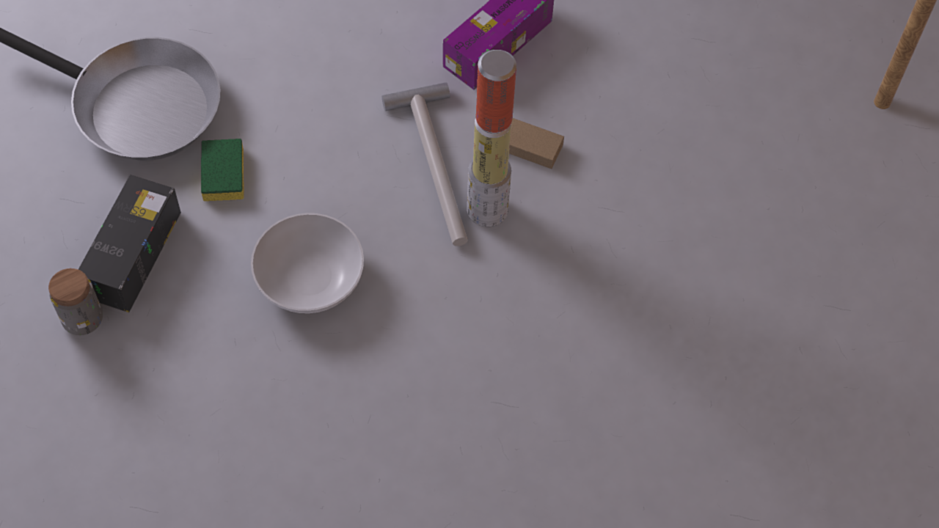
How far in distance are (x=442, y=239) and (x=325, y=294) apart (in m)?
0.207

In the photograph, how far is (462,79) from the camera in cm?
256.4

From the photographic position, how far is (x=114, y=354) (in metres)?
2.306

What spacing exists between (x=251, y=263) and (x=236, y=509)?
0.378 m

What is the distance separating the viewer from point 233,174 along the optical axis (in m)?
2.435

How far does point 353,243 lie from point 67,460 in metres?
0.533

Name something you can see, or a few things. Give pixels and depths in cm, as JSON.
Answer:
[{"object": "box", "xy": [130, 241], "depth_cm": 231.9}, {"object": "pan", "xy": [137, 94], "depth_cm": 253.8}]

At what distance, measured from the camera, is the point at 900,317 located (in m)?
2.365

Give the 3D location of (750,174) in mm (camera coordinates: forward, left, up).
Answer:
(2490, -456, 146)

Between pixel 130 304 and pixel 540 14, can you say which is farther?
pixel 540 14

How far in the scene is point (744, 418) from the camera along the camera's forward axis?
7.467 feet

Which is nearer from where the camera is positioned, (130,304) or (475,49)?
(130,304)

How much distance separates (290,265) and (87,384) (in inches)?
13.97

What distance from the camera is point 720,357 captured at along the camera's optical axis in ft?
7.627

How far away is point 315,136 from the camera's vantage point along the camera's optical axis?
250.9 centimetres

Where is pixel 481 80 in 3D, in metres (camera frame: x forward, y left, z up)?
(2.112, -0.017, 0.253)

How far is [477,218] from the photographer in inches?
95.02

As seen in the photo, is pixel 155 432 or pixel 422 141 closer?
pixel 155 432
